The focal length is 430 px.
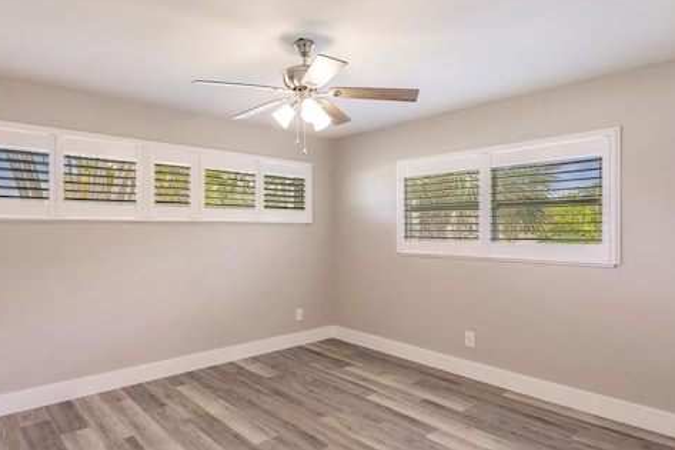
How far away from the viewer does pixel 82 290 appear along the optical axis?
10.8ft

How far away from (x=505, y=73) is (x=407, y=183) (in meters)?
1.61

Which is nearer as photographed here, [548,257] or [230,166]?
[548,257]

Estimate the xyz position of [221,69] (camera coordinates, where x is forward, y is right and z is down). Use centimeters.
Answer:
(291, -81, -108)

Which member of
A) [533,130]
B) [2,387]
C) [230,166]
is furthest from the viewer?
[230,166]

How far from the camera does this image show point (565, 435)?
115 inches

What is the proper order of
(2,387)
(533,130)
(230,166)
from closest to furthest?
1. (2,387)
2. (533,130)
3. (230,166)

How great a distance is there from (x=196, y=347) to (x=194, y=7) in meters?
3.03

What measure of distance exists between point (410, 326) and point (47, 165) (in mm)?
3582

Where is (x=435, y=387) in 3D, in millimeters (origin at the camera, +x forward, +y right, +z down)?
(3694, 826, 1391)

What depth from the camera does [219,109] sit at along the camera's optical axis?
12.7ft

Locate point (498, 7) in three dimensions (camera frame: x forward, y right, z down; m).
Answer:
(2.22, 0.80, -1.08)

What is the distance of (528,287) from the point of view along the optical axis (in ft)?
11.9

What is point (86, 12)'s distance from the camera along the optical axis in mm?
2108

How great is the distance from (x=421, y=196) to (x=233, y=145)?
1.99m

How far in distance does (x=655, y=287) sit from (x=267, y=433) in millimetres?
2789

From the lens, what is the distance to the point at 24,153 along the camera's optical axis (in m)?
3.01

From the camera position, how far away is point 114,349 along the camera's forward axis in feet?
11.4

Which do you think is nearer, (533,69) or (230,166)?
(533,69)

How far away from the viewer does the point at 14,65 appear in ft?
8.94

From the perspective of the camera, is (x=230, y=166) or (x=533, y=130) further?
(x=230, y=166)

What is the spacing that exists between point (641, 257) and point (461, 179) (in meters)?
1.52

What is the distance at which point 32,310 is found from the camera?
9.98 feet
